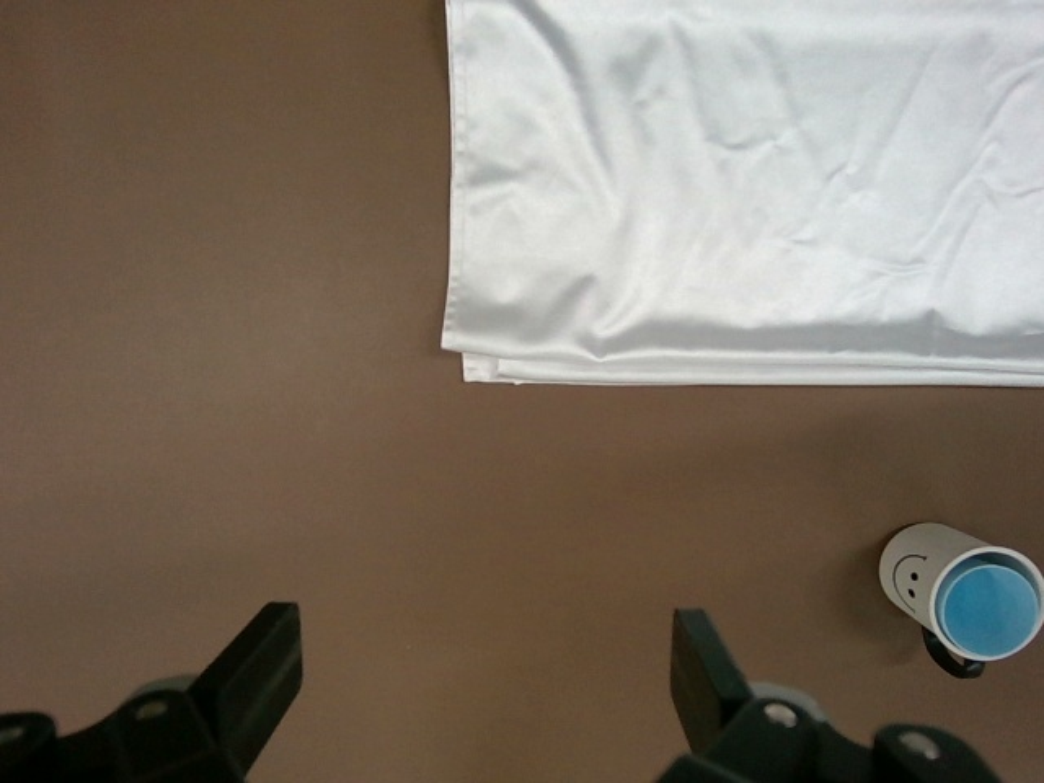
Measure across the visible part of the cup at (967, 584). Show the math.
True size ≈ 9.2 cm
Endpoints: (918, 621), (1014, 550)
Size in the image = √((1014 - 918)² + (621 - 550)²) = 119 px
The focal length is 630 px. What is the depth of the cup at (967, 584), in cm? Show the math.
Depth = focal length × true size / size in the image = 630 × 9.2 / 119 = 48.7 cm
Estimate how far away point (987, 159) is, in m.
0.552
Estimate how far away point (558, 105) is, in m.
0.547
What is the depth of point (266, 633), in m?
0.134
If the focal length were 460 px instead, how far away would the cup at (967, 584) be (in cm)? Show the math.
Depth = focal length × true size / size in the image = 460 × 9.2 / 119 = 35.6 cm
